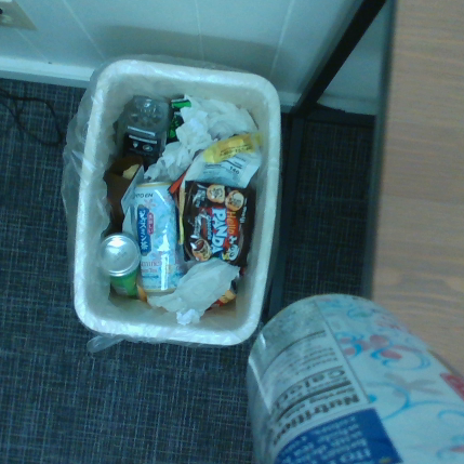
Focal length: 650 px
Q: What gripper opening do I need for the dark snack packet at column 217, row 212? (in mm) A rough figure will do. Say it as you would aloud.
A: eighty-four millimetres
